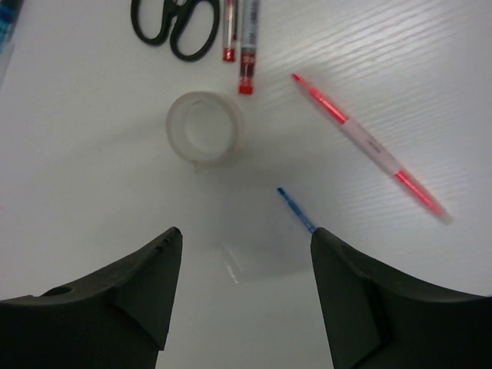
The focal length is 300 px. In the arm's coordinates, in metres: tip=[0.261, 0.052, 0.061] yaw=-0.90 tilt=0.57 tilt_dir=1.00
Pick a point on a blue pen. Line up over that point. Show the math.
Blue pen: at (296, 210)
Spot straight below the gripper: (267, 186)
Offset right in the picture ≈ 0.021 m
Offset up in the picture ≈ -0.015 m
Picture right, in the arm's axes = (cos(yaw), sin(yaw)) = (cos(-0.90), sin(-0.90)) = (0.622, -0.783)
Picture up, in the arm's axes = (-sin(yaw), cos(yaw)) = (0.783, 0.622)
Move = offset right · picture right + offset up · picture up = 0.021 · (0.622, -0.783) + (-0.015) · (0.783, 0.622) = (0.001, -0.026) m
Target = tip + move = (0.261, 0.052) + (0.001, -0.026) = (0.262, 0.026) m
Distance to move = √(0.001² + (-0.026)²) = 0.026 m
Already lined up (within 0.02 m)? 0.026 ≥ 0.02, so no
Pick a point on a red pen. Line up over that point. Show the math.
Red pen: at (369, 146)
Spot straight below the gripper: (267, 186)
Offset right in the picture ≈ 0.067 m
Offset up in the picture ≈ 0.033 m
Picture right, in the arm's axes = (cos(yaw), sin(yaw)) = (cos(-0.90), sin(-0.90)) = (0.622, -0.783)
Picture up, in the arm's axes = (-sin(yaw), cos(yaw)) = (0.783, 0.622)
Move = offset right · picture right + offset up · picture up = 0.067 · (0.622, -0.783) + 0.033 · (0.783, 0.622) = (0.068, -0.032) m
Target = tip + move = (0.261, 0.052) + (0.068, -0.032) = (0.329, 0.020) m
Distance to move = √(0.068² + (-0.032)²) = 0.075 m
Already lined up (within 0.02 m)? 0.075 ≥ 0.02, so no
